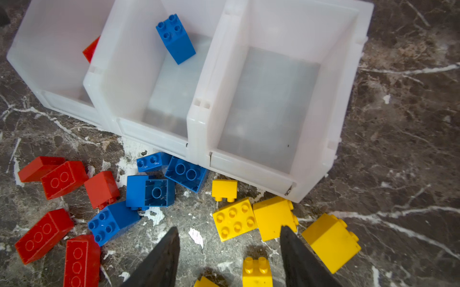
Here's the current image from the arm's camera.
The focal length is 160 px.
Does the blue lego at pixel [170, 28] measure less than 0.05 m from side to side? yes
From the camera, how far is the yellow lego at pixel [328, 236]? 0.167 m
Camera distance of the blue lego at pixel [170, 28]? 0.205 m
How far away from the viewer does the yellow studded plastic brick at pixel [273, 214] sit? 0.176 m
